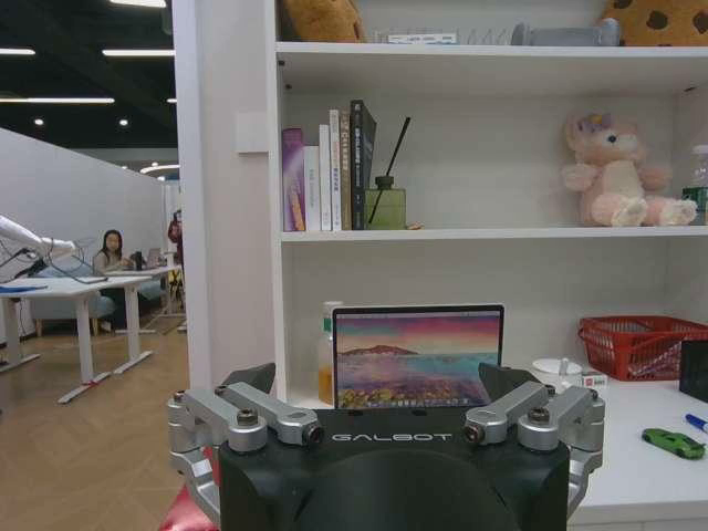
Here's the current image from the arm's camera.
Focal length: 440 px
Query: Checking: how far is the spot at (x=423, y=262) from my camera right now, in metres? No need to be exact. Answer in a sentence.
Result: From the lens, the spot at (x=423, y=262) is about 1.08 metres away.
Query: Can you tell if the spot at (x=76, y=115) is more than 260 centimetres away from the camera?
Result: Yes.
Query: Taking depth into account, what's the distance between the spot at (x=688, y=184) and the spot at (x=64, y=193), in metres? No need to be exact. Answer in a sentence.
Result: The spot at (x=688, y=184) and the spot at (x=64, y=193) are 5.35 metres apart.
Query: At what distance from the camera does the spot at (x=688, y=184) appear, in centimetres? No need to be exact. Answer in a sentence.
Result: From the viewpoint of this photo, the spot at (x=688, y=184) is 102 centimetres away.
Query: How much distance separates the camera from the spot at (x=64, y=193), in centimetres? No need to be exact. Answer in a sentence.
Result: From where the picture was taken, the spot at (x=64, y=193) is about 463 centimetres away.
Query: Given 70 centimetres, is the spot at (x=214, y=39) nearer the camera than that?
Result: No.
